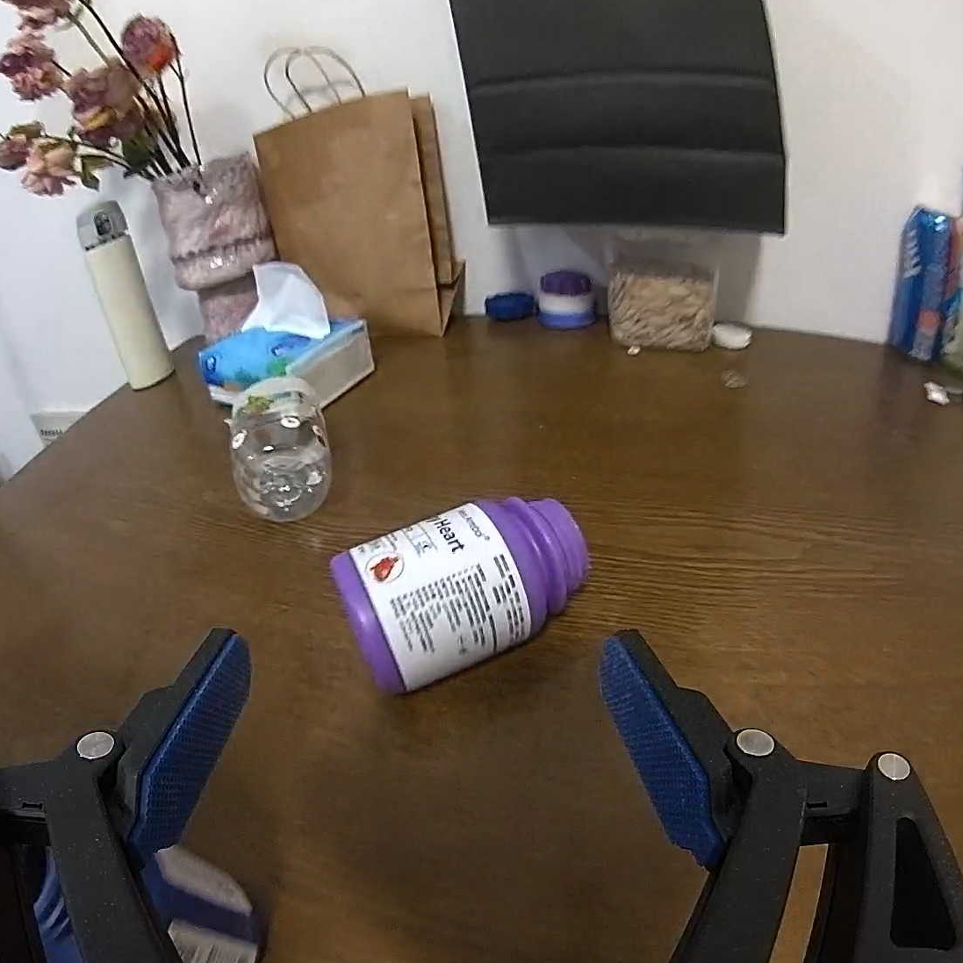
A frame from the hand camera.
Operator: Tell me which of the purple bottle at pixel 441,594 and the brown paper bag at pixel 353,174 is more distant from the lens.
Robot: The brown paper bag
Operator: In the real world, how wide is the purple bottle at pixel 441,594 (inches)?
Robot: 2.3 in
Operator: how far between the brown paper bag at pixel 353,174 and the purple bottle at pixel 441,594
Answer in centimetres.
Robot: 46.8 cm
